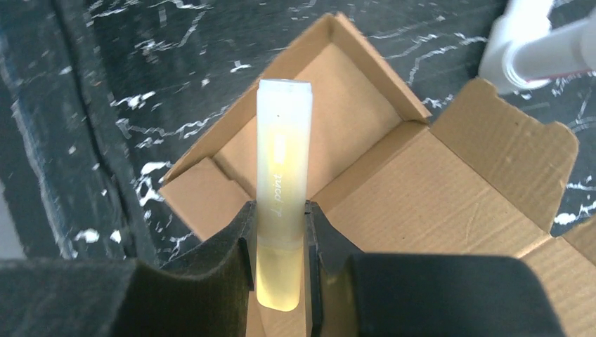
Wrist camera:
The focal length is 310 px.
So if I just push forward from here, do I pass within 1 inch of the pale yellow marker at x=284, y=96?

No.

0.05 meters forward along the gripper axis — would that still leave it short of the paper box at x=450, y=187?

No.

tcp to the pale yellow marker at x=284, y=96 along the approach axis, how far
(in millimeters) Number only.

18

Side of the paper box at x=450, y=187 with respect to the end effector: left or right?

right

